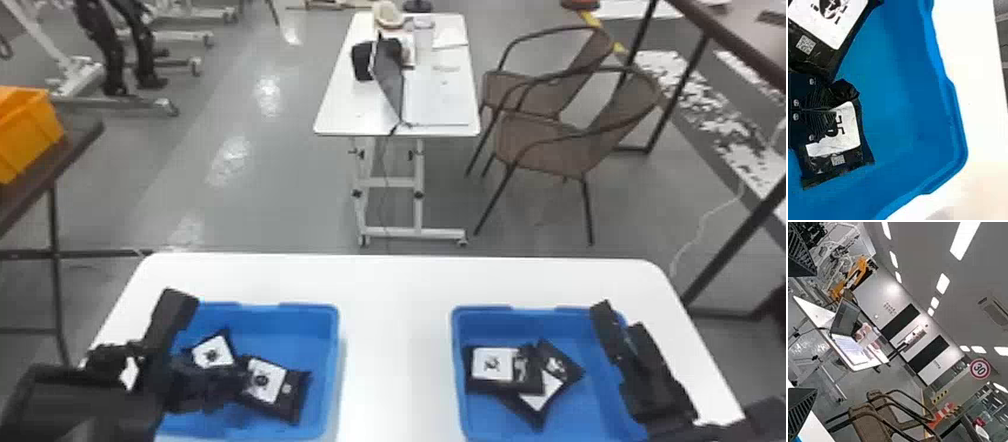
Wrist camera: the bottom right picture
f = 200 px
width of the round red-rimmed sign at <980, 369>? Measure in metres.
0.486 metres

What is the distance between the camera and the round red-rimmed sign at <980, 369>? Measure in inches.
179.4 inches

